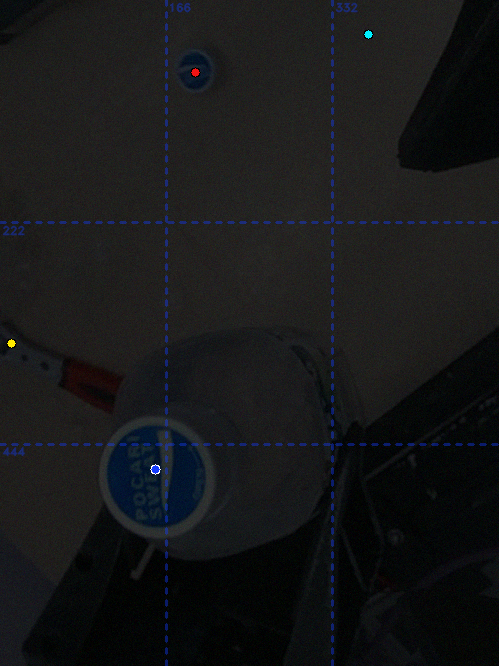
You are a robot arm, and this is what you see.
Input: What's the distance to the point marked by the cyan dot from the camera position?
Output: 491 millimetres.
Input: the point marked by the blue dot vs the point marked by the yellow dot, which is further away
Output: The point marked by the yellow dot.
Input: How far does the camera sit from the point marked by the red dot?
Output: 520 millimetres.
